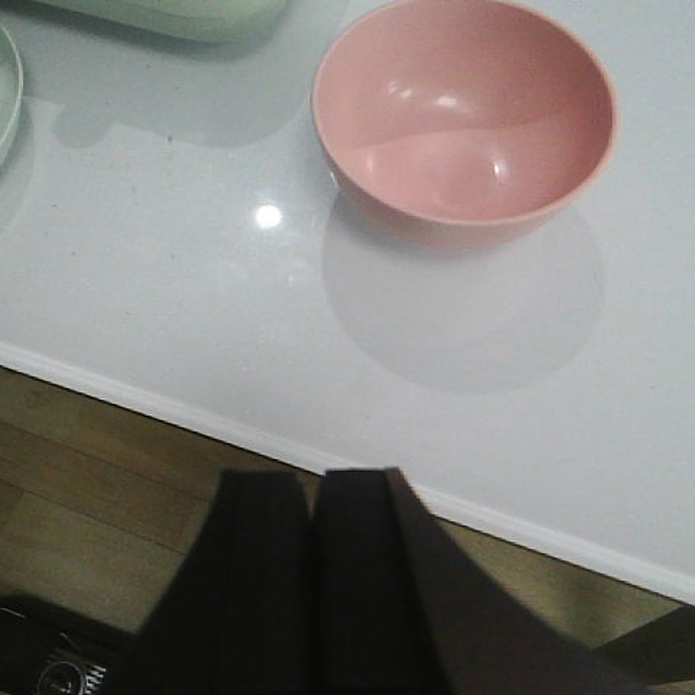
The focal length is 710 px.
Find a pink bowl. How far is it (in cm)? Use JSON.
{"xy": [465, 115], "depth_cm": 37.0}
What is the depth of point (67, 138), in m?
0.382
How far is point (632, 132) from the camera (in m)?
0.383
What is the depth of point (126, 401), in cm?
32.2
